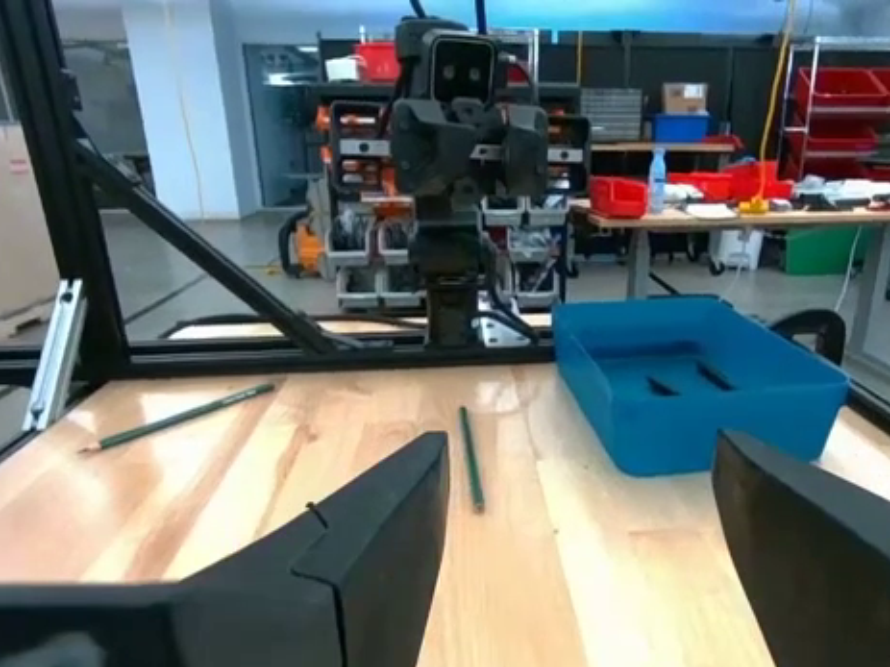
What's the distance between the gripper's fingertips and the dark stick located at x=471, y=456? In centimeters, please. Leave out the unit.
38.9
